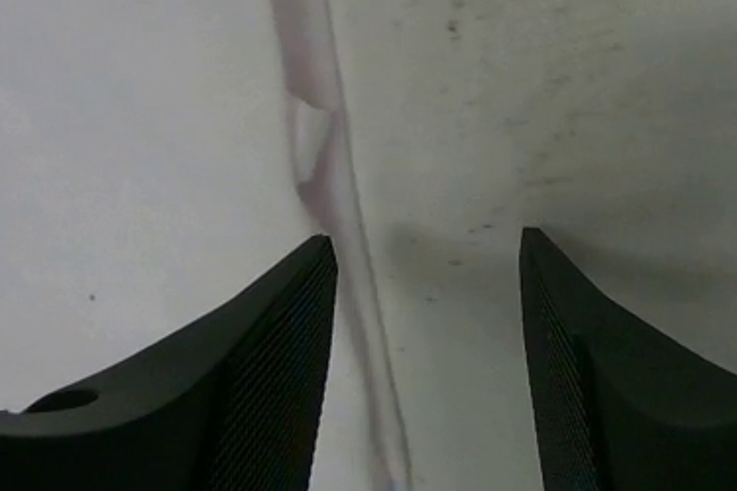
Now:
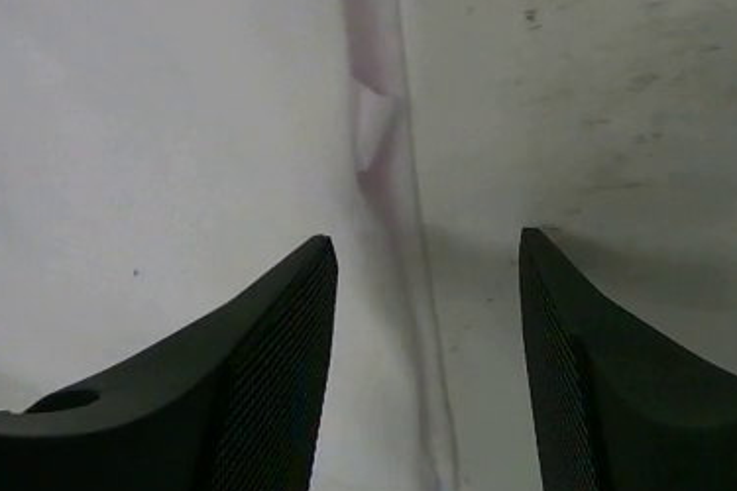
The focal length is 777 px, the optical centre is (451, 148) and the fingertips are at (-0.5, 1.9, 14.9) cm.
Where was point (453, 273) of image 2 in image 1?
[395, 275]
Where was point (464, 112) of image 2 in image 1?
[396, 120]
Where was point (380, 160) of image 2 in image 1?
[320, 169]
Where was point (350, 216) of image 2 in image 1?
[296, 224]
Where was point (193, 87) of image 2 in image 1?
[140, 111]
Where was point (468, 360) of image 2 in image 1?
[415, 360]
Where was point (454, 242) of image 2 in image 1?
[395, 245]
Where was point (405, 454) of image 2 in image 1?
[356, 454]
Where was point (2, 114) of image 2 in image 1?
out of view
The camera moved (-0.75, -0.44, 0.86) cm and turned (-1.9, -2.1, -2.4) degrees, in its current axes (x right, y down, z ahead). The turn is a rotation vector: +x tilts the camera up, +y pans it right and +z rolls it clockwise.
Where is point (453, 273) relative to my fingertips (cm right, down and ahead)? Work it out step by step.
Same point in image 1: (395, 275)
Lens distortion: small
Without the rotation = (395, 275) rotated by (1.9, 2.1, 2.4) degrees = (419, 247)
Parallax in x = 419 - 453 = -34 px
Pixels from centre = 419 - 451 = -32 px
Depth = (focal length * move right - pixels from centre * move ahead) / parallax = (777 * (-0.75) - (-32) * 0.86) / (-34) = (-582.75 - (-27.52)) / (-34) = -555.23 / (-34) = 16.3 cm
Right of the camera = (x - centre x) * depth / focal length = (453 - 451) * 16.3 / 777 = 0.0 cm
Down from the camera = (y - centre y) * depth / focal length = (273 - 148) * 16.3 / 777 = 2.6 cm
From the fingertips = (right, down, depth) - fingertips = (0.0, 2.6, 16.3) - (-0.5, 1.9, 14.9) = (0.5, 0.7, 1.4) cm
If I closed now, would that point be between the fingertips? maybe
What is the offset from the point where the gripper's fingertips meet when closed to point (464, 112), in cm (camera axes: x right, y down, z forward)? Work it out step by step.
Same point in image 1: (396, 120)
Lens distortion: small
Without the rotation = (396, 120) rotated by (1.9, 2.1, 2.4) degrees = (426, 93)
Parallax in x = 426 - 464 = -38 px
Pixels from centre = 426 - 451 = -25 px
Depth = (focal length * move right - pixels from centre * move ahead) / parallax = (777 * (-0.75) - (-25) * 0.86) / (-38) = (-582.75 - (-21.5)) / (-38) = -561.25 / (-38) = 14.8 cm
Right of the camera = (x - centre x) * depth / focal length = (464 - 451) * 14.8 / 777 = 0.2 cm
Down from the camera = (y - centre y) * depth / focal length = (112 - 148) * 14.8 / 777 = -0.7 cm
From the fingertips = (right, down, depth) - fingertips = (0.2, -0.7, 14.8) - (-0.5, 1.9, 14.9) = (0.7, -2.6, -0.1) cm
If I closed now, would that point be between the fingertips? no
